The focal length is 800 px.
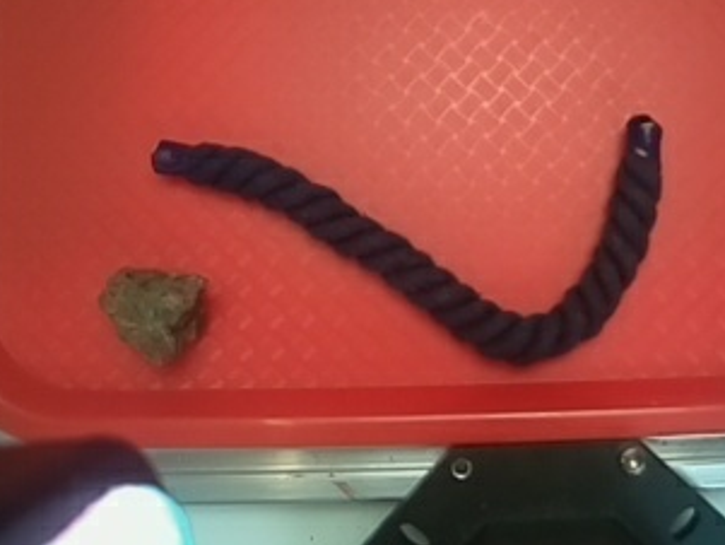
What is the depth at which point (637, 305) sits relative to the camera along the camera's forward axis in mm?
285

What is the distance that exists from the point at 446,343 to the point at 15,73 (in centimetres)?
19.5

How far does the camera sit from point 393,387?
29.5 cm

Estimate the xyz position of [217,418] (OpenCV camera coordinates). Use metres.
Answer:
(-0.051, 0.051, 0.292)

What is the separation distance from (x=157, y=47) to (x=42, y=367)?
5.02 inches

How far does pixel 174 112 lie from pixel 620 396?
0.196 meters

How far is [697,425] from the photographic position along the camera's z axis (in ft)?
0.886

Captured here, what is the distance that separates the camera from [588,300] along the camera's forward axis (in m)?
0.279

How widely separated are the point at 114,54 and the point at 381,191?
116 millimetres

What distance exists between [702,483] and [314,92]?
205 millimetres

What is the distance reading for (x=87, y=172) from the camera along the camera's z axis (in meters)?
0.313

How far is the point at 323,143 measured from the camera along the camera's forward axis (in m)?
0.302

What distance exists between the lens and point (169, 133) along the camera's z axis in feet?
1.015

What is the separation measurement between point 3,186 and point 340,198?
0.131 meters

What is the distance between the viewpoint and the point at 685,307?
28.2cm

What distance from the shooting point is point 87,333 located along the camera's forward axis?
311 millimetres

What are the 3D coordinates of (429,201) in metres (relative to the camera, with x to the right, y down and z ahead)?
(0.024, -0.026, 0.296)

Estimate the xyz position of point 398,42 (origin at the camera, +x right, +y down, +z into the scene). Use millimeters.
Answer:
(13, -87, 298)
